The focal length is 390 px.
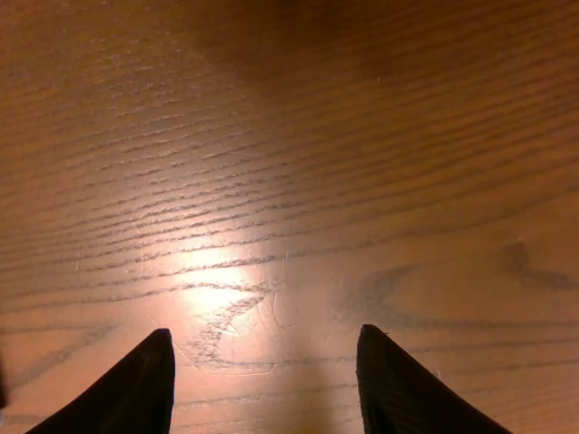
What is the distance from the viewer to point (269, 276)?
201 mm

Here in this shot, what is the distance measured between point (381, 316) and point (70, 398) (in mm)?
188

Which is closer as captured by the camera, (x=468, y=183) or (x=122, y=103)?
(x=122, y=103)

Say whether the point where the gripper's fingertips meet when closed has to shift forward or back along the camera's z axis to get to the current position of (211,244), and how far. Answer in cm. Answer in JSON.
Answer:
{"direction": "forward", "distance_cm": 9.7}

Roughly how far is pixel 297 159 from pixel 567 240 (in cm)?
14.3

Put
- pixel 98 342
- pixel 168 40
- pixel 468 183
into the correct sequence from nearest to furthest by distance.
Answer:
pixel 168 40, pixel 468 183, pixel 98 342

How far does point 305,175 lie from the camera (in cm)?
18.2

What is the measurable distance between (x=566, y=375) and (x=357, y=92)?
20.8cm

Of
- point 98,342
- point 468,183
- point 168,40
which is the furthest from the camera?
point 98,342

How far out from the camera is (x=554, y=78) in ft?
0.57

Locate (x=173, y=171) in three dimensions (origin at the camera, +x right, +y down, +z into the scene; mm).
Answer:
(-54, -21, 177)

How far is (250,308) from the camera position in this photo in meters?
0.21

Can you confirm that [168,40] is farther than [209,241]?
No

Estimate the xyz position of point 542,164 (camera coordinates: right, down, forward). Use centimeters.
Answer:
(11.6, -2.4, 18.8)

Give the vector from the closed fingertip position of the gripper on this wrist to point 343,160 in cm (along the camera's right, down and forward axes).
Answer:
(3.1, -6.0, 8.6)

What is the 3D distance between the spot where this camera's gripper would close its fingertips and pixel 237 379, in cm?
14.5

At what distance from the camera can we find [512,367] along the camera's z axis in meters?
0.23

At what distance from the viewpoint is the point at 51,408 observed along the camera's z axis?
22.6 cm

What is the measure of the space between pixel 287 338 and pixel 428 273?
82 millimetres

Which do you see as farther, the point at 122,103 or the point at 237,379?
the point at 237,379

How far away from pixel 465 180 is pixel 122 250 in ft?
0.55

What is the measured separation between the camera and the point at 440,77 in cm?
17.0

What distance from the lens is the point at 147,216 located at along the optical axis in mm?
184

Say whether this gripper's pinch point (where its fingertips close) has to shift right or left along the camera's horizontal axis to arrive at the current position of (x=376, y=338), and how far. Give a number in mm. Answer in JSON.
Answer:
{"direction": "right", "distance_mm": 25}

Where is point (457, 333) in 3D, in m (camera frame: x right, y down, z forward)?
(0.092, 0.064, 0.222)

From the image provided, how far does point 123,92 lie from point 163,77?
0.02m

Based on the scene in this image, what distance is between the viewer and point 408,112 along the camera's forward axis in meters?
0.17
